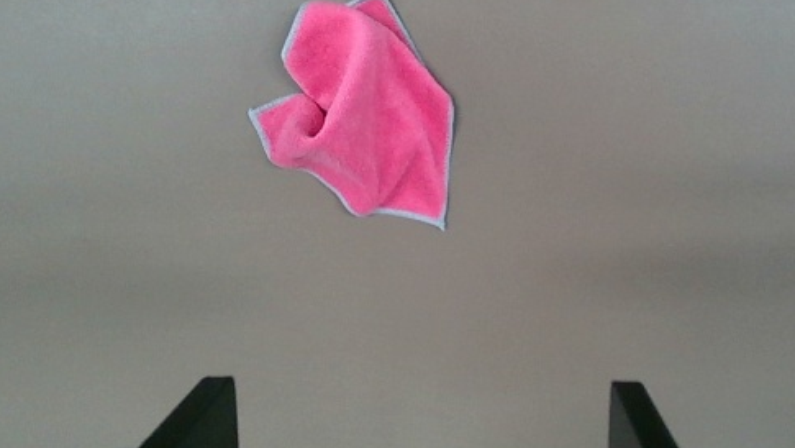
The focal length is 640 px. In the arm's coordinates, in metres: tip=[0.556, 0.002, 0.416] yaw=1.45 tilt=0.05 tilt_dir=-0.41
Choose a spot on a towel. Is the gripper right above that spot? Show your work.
Towel: at (366, 127)
Where the gripper would land: (461, 154)
Gap right in the picture ≈ -0.080 m
Gap up in the picture ≈ 0.030 m
Picture right, in the arm's axes = (cos(yaw), sin(yaw)) = (cos(1.45), sin(1.45)) = (0.121, 0.993)
Picture up, in the arm's axes = (-sin(yaw), cos(yaw)) = (-0.993, 0.121)
Move = gap right × picture right + gap up × picture up = -0.080 × (0.121, 0.993) + 0.030 × (-0.993, 0.121) = (-0.039, -0.076) m
Target = tip + move = (0.556, 0.002) + (-0.039, -0.076) = (0.517, -0.074) m
Distance to move = √((-0.039)² + (-0.076)²) = 0.085 m
Lined up (within 0.02 m)? 0.085 ≥ 0.02, so no
